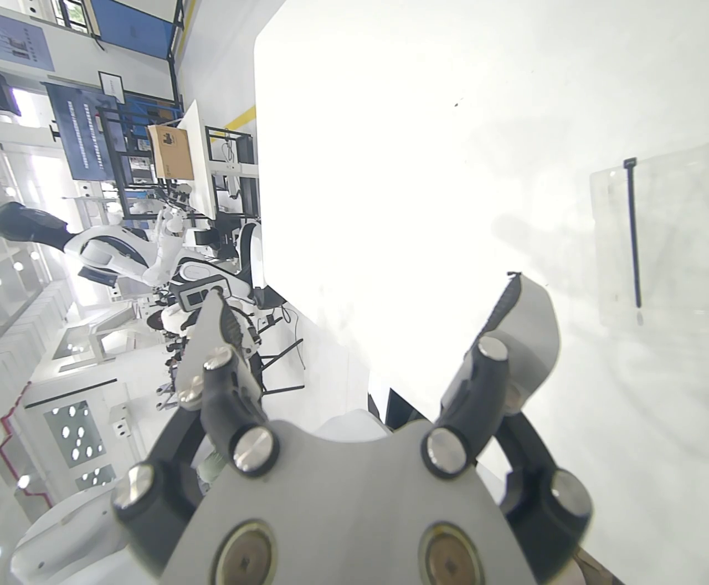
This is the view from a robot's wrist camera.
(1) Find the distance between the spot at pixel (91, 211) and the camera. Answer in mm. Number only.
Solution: 3944
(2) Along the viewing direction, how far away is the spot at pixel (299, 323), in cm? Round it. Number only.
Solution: 223
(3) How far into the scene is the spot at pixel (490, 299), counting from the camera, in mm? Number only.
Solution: 242
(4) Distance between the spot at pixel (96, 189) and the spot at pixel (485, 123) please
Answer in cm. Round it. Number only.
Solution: 582
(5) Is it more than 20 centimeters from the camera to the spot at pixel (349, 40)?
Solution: yes
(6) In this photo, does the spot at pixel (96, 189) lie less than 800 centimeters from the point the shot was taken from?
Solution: yes
